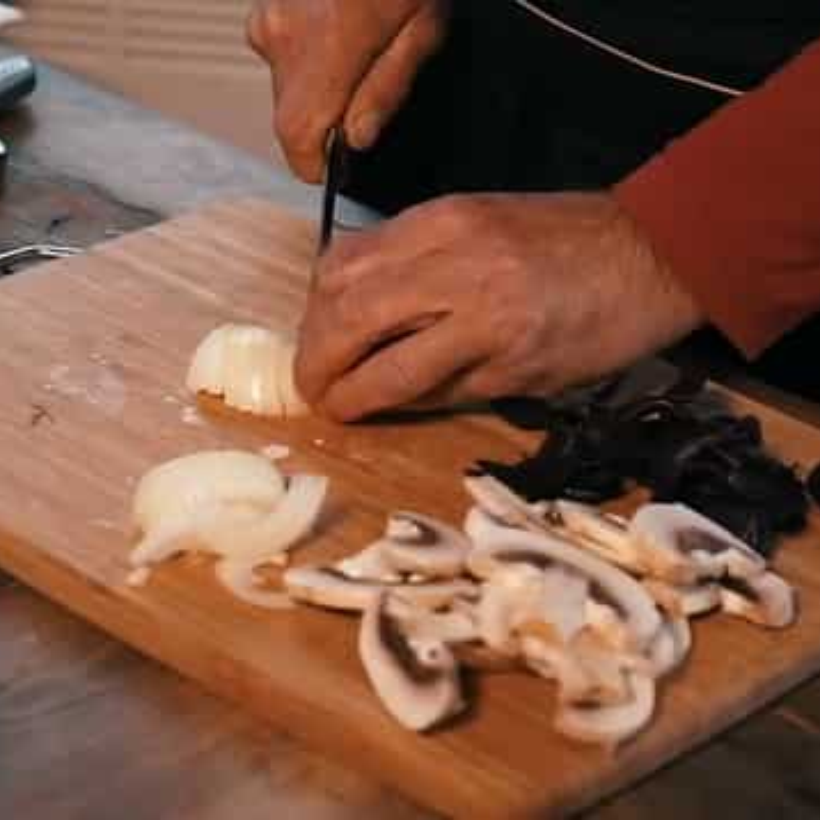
Is pixel (427, 660) more remote from the camera than pixel (335, 289)?
Options: Yes | No
No
Range to the onion slice pile at (225, 516)?
Options: 1154 mm | 557 mm | 1661 mm | 802 mm
1154 mm
How far away from the viewer does pixel (578, 434) sit?
Options: 1220 mm | 645 mm | 4375 mm | 2311 mm
1220 mm
How far off is pixel (138, 548) from whoever took this picture?
Options: 1155 mm | 553 mm | 265 mm | 2411 mm
1155 mm
Estimate the real-world distance between the onion slice pile at (225, 516) and pixel (335, 289).
Options: 318 mm | 146 mm
146 mm
How far from pixel (427, 660) is pixel (578, 434)?
Options: 86 mm | 175 mm | 43 mm | 21 mm
175 mm
